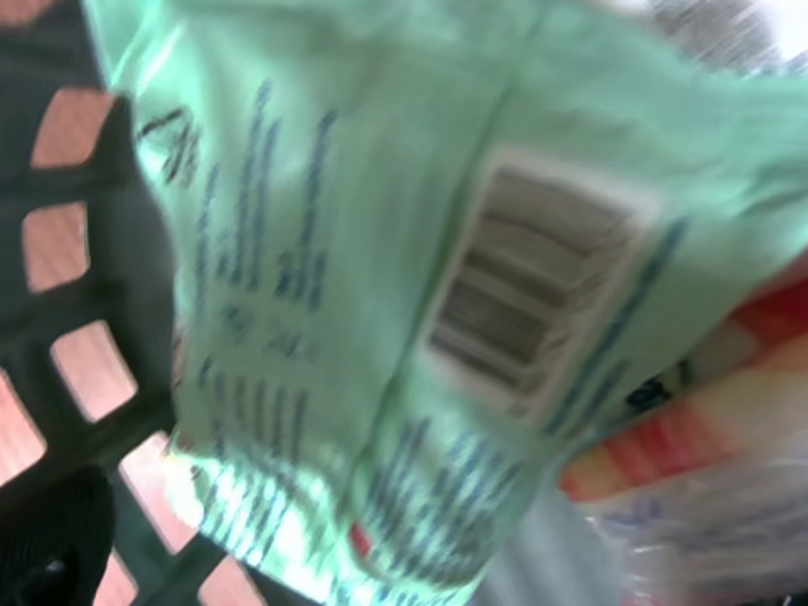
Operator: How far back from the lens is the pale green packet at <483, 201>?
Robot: approx. 5.5 centimetres
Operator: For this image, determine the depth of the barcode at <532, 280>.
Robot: approx. 5.7 centimetres
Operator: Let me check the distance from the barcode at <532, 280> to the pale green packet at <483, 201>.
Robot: approx. 1.0 centimetres
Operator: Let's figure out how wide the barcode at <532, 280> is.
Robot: approx. 1.5 centimetres
